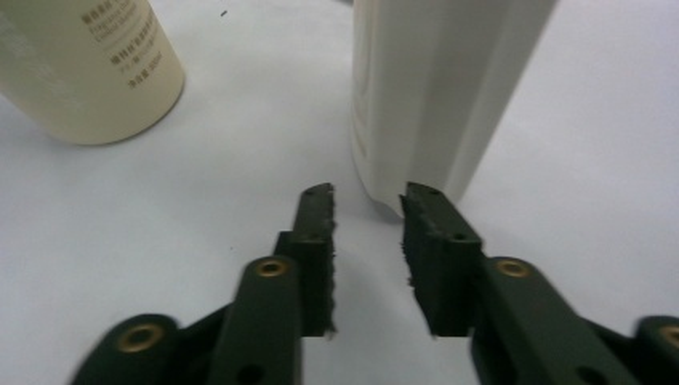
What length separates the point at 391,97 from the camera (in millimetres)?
104

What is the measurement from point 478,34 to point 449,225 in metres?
0.048

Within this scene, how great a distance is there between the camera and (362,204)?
157 millimetres

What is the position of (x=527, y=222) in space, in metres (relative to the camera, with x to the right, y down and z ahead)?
(0.081, 0.013, 0.149)

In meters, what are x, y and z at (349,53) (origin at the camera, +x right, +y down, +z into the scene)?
(0.007, -0.083, 0.209)

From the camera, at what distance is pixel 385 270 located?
0.462ft

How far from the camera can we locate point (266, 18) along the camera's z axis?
0.231m

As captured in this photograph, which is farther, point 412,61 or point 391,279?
point 391,279

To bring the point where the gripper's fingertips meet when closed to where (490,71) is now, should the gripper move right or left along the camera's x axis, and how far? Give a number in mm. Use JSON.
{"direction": "right", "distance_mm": 33}

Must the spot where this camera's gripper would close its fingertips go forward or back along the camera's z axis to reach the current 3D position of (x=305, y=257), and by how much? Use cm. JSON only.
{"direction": "back", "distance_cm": 3.7}

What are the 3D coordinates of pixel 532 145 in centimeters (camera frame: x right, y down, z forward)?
(9.5, -2.3, 16.9)

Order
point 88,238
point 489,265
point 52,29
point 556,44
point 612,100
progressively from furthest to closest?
point 556,44 > point 612,100 > point 88,238 > point 52,29 > point 489,265

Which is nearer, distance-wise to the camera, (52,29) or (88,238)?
(52,29)

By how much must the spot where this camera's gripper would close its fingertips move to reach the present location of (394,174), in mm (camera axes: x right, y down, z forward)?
(12, -13, 19)

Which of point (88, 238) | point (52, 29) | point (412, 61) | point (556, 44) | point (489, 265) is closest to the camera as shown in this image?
point (489, 265)

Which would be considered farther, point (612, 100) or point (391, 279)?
point (612, 100)

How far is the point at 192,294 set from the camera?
14.0 cm

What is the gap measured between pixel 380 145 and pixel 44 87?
5.62 inches

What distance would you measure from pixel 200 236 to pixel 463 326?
0.117 metres

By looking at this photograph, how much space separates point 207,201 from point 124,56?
0.073m

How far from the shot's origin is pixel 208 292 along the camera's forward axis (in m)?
0.140

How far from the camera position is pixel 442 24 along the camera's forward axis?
84 mm

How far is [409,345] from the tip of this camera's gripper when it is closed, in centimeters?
5.4

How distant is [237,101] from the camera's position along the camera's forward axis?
19.2 centimetres

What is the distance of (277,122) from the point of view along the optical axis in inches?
7.22

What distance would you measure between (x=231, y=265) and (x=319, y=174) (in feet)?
0.186

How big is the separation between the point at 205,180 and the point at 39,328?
85mm
